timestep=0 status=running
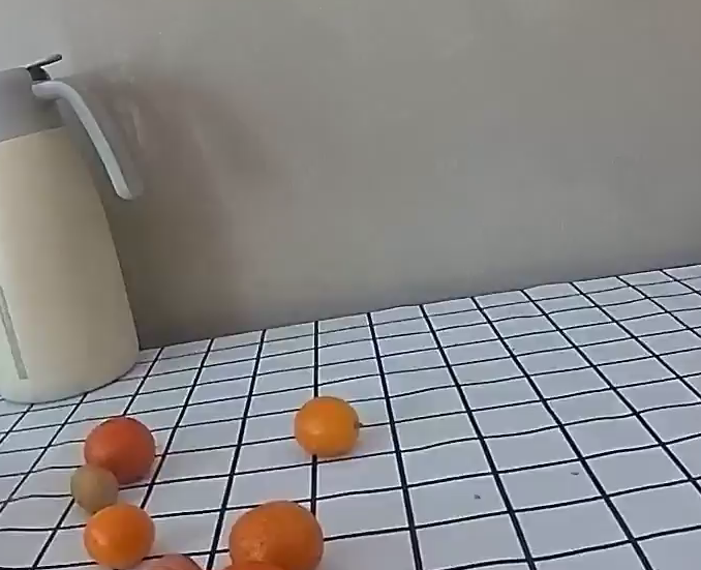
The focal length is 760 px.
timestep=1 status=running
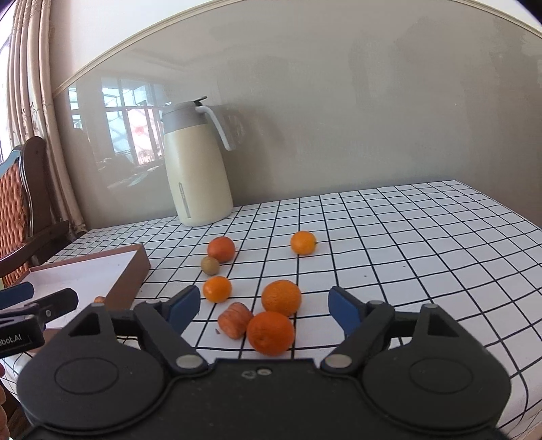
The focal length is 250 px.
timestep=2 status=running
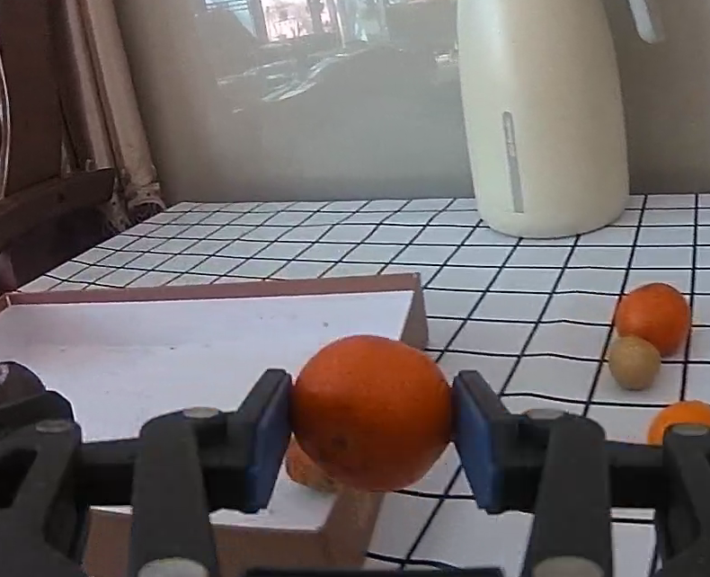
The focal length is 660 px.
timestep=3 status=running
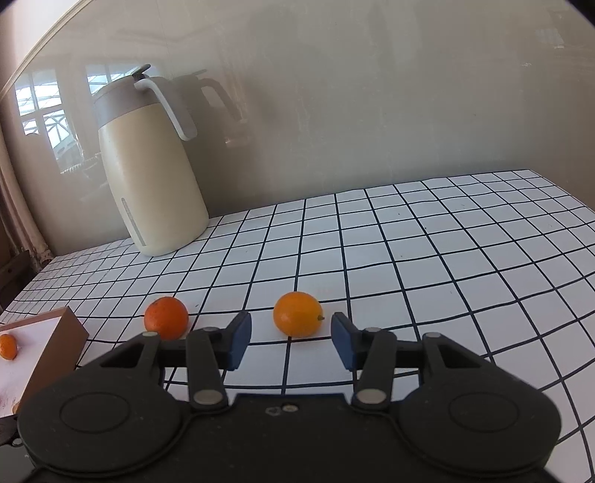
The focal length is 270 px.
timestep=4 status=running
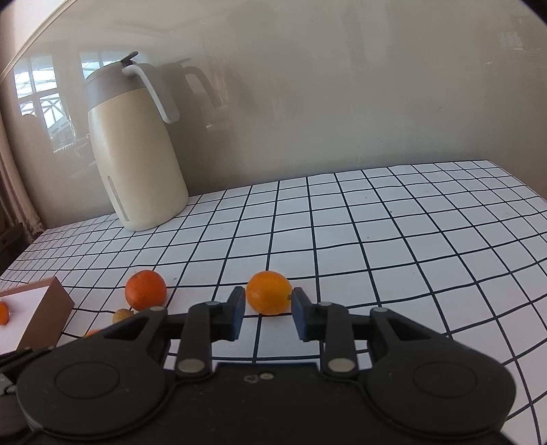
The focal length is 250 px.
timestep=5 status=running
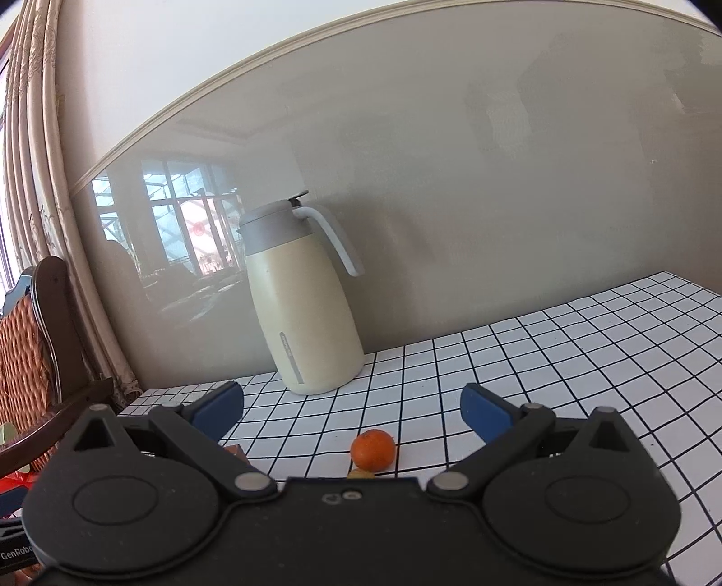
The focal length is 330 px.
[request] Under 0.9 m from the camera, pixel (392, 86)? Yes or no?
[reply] yes
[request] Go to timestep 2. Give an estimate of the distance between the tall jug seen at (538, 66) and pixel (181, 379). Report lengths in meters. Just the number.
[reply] 0.334
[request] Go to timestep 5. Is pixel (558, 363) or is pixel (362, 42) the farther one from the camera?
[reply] pixel (362, 42)
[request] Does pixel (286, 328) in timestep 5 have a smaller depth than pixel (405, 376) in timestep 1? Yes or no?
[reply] no
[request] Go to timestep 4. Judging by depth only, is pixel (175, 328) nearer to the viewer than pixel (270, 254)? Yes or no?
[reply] yes
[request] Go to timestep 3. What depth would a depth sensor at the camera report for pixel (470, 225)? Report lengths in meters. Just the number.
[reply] 0.265
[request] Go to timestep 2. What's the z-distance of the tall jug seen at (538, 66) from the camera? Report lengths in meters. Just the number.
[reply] 0.465
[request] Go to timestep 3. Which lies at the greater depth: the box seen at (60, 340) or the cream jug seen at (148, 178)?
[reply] cream jug
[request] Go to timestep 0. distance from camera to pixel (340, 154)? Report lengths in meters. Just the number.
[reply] 0.689
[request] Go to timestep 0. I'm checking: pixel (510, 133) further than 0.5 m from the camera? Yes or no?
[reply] yes
